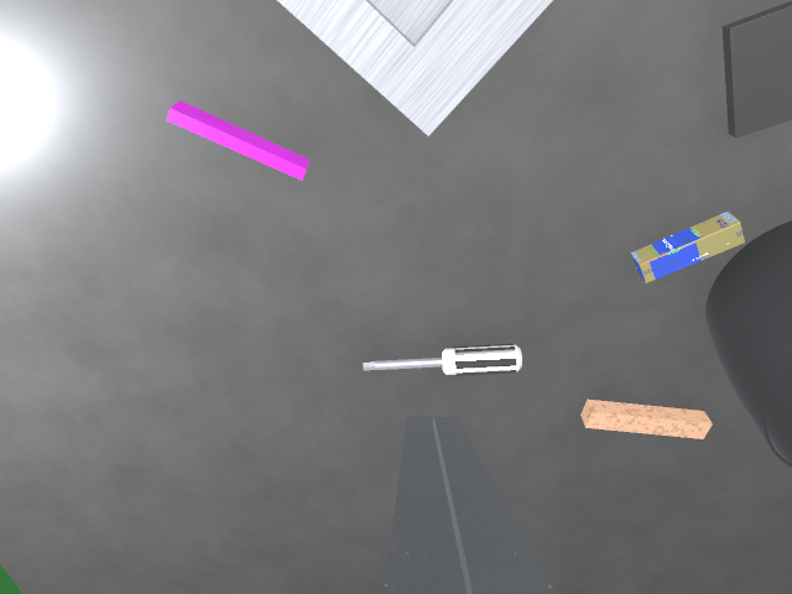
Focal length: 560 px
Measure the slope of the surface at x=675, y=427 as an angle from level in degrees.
1°
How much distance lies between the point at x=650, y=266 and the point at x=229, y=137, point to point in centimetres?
30 cm
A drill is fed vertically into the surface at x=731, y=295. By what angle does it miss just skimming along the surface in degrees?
10°
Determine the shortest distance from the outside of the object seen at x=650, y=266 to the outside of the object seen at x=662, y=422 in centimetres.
13 cm
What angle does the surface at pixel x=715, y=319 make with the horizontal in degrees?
79°
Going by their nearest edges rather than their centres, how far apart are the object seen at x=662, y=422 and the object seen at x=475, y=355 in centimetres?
8 cm
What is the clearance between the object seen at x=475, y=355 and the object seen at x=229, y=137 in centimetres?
16 cm
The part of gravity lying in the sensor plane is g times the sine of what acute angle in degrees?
33°
